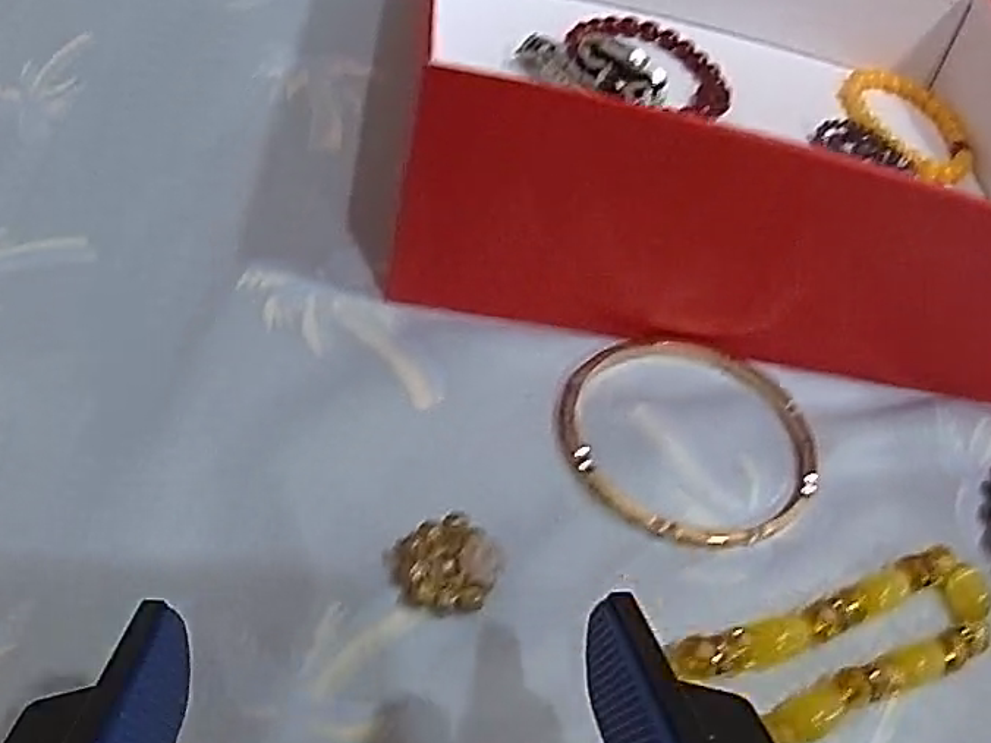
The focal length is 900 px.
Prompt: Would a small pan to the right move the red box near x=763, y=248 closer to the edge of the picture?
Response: no

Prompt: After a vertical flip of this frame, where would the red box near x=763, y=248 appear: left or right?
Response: right

